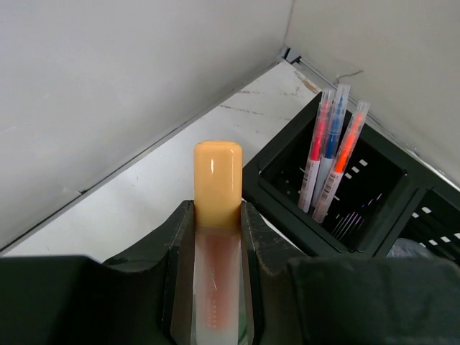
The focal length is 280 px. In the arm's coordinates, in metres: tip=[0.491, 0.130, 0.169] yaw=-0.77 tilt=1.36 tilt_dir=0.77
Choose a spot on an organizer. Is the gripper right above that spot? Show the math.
Organizer: at (360, 231)
Spot straight below the gripper: (221, 207)
Gap right in the image ≈ 0.093 m
Gap up in the image ≈ -0.004 m
Image right, in the arm's axes = (cos(yaw), sin(yaw)) = (cos(-0.77), sin(-0.77)) = (0.718, -0.696)
Image up, in the arm's axes = (-sin(yaw), cos(yaw)) = (0.696, 0.718)
Move = gap right × image right + gap up × image up = 0.093 × (0.718, -0.696) + (-0.004) × (0.696, 0.718) = (0.064, -0.068) m
Goal = tip + move = (0.491, 0.130) + (0.064, -0.068) = (0.555, 0.062) m
Distance to move = √(0.064² + (-0.068)²) = 0.093 m
Lined up (within 0.02 m)? 0.093 ≥ 0.02, so no
